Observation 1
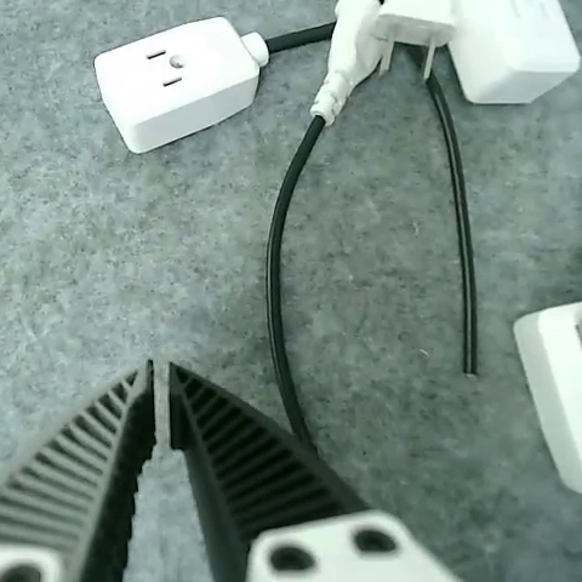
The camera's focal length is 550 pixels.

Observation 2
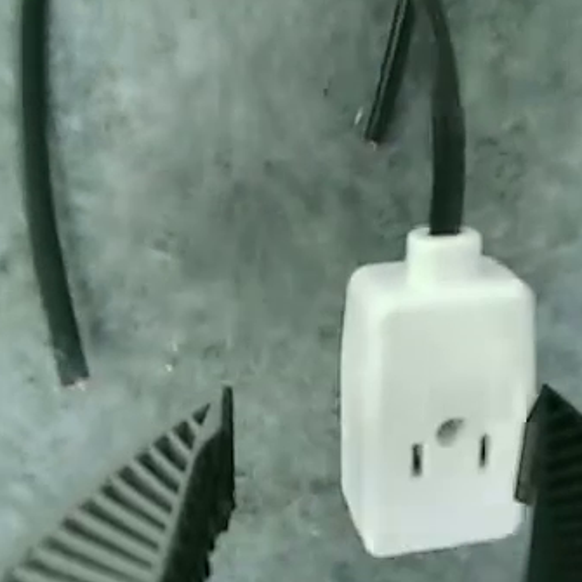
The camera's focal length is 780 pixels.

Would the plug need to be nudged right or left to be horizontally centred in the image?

Left.

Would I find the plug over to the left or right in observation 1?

Left.

